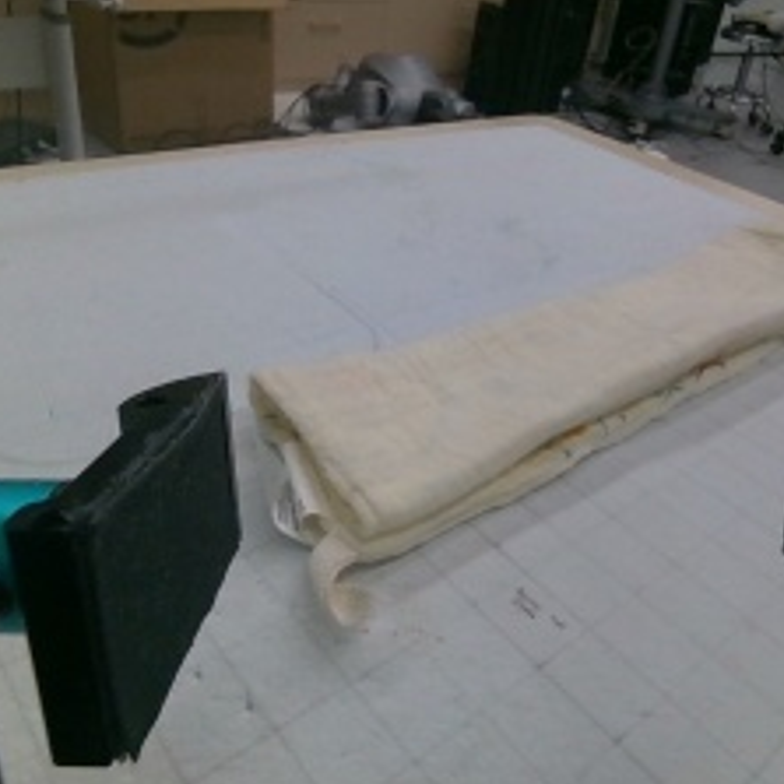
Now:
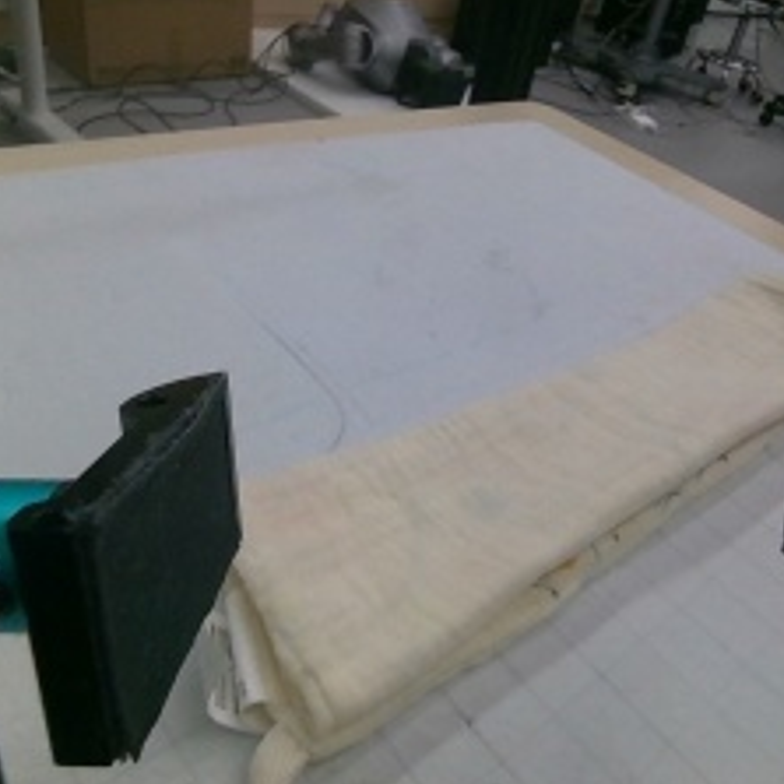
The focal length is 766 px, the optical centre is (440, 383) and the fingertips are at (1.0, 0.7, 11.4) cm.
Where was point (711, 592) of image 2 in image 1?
[713, 461]
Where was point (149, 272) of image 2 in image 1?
[201, 240]
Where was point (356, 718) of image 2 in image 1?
[397, 529]
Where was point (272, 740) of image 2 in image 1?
[325, 545]
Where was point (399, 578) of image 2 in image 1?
[429, 434]
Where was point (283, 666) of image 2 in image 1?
[333, 487]
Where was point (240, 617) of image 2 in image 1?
[295, 459]
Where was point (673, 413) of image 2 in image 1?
[670, 322]
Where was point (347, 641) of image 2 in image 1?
[387, 471]
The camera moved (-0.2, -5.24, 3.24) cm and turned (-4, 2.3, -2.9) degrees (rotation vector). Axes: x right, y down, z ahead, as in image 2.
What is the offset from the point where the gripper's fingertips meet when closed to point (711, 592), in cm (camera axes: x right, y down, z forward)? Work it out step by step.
Match in image 1: (713, 461)
Lens distortion: small
With the camera's turn undone = (713, 461) rotated by (4, -2.3, 2.9) degrees = (675, 419)
Shift in y = 419 - 592 = -173 px
Pixels from centre = 419 - 383 = 36 px
Depth = (focal length × move down - pixels from centre × move ahead) / shift = (766 × (-5.24) - 36 × 3.24) / (-173) = (-4013.84 - 116.64) / (-173) = -4130.48 / (-173) = 23.9 cm
Right of the camera = (x - centre x) × depth / focal length = (711 - 440) × 23.9 / 766 = 8.5 cm
Down from the camera = (y - centre y) × depth / focal length = (592 - 383) × 23.9 / 766 = 6.5 cm
Offset = (right, down, depth) - fingertips = (8.5, 6.5, 23.9) - (1.0, 0.7, 11.4) = (7.5, 5.8, 12.5) cm
Between the fingers? no
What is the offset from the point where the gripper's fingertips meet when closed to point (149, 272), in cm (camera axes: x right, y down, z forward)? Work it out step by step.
Match in image 1: (201, 240)
Lens distortion: small
With the camera's turn undone = (201, 240) rotated by (4, -2.3, 2.9) degrees = (172, 168)
Shift in y = 168 - 272 = -104 px
Pixels from centre = 168 - 383 = -215 px
Depth = (focal length × move down - pixels from centre × move ahead) / shift = (766 × (-5.24) - (-215) × 3.24) / (-104) = (-4013.84 - (-696.6)) / (-104) = -3317.24 / (-104) = 31.9 cm
Right of the camera = (x - centre x) × depth / focal length = (149 - 440) × 31.9 / 766 = -12.1 cm
Down from the camera = (y - centre y) × depth / focal length = (272 - 383) × 31.9 / 766 = -4.6 cm
Offset = (right, down, depth) - fingertips = (-12.1, -4.6, 31.9) - (1.0, 0.7, 11.4) = (-13.1, -5.3, 20.5) cm
Between the fingers? no
